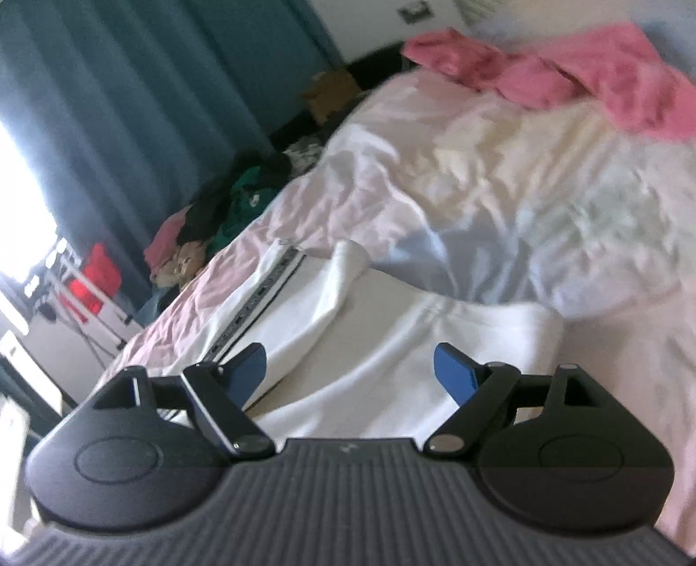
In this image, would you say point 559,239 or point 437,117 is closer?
point 559,239

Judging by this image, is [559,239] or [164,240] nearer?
[559,239]

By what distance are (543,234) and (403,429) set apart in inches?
10.06

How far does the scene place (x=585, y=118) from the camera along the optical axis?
381mm

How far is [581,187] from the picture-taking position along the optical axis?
1.058 ft

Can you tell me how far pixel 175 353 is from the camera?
0.514 metres

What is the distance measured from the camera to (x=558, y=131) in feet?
1.305

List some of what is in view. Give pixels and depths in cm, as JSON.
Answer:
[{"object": "white garment", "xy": [390, 350], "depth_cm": 28.9}, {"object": "bed", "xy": [613, 350], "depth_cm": 20.1}]

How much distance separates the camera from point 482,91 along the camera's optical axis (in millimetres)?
608

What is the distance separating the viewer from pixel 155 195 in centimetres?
137.5

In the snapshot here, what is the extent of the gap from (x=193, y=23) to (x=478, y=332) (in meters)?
1.889

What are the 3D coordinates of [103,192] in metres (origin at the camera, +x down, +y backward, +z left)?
(-0.412, -1.192, 1.134)

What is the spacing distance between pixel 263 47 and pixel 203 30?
1.193 ft

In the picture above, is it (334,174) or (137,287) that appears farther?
(137,287)

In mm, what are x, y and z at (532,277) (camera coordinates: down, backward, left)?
(-4, -296, -184)

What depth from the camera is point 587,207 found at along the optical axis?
302mm

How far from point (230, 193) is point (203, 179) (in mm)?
335

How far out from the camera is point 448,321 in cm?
28.8
